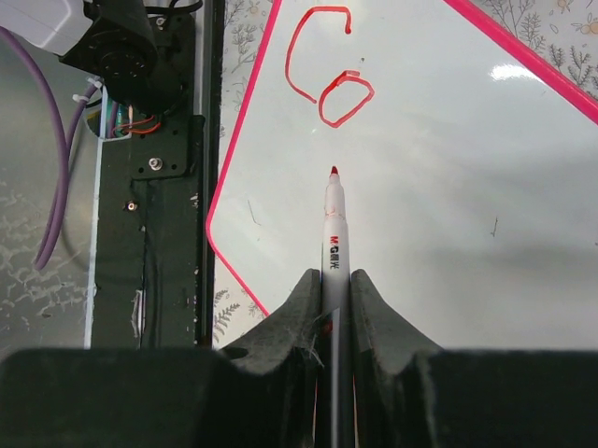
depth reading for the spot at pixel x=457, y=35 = 17.8 cm
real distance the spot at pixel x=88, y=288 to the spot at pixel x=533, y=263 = 44.6 cm
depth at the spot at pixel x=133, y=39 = 35.8 cm
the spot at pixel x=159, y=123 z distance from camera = 46.7 cm
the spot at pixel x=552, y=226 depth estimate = 17.9 cm
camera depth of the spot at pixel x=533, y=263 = 19.2 cm
